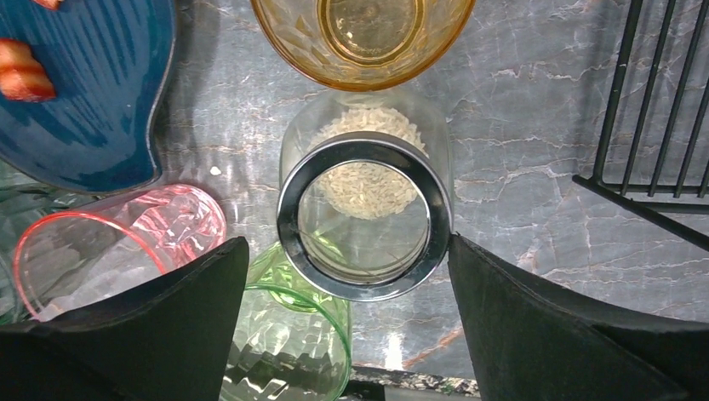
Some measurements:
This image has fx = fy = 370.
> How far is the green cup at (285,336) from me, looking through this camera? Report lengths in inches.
11.2 inches.
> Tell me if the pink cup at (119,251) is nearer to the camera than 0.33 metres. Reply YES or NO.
YES.
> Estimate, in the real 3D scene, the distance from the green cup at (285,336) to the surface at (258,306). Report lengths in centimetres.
3.3 centimetres.
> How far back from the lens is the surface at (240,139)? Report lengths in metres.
0.243 metres.
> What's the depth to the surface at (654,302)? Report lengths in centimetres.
25.5 centimetres.
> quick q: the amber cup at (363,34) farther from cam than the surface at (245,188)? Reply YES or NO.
NO.
